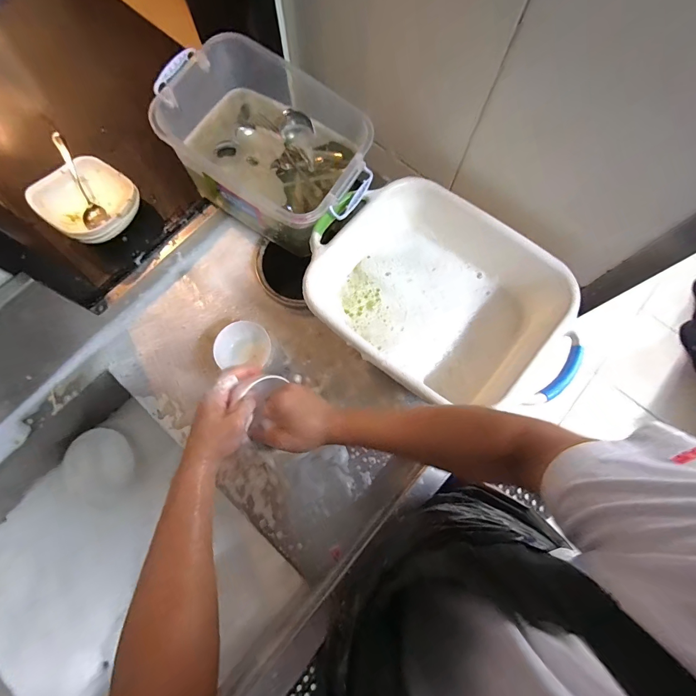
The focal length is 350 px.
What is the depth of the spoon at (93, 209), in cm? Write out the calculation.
Edge pixels: (51, 134), (104, 223)
Actual size across the view ≈ 19.7 cm
Size in pixels = √((104 - 51)² + (223 - 134)²) = 104 px
Depth = focal length × actual size / size in pixels = 350 × 19.7 / 104 = 66.3 cm
